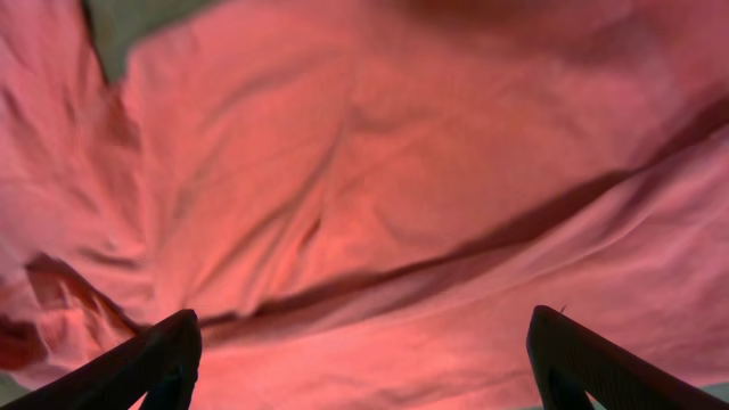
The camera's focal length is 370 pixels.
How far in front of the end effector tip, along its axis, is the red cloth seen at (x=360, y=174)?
6.2 inches

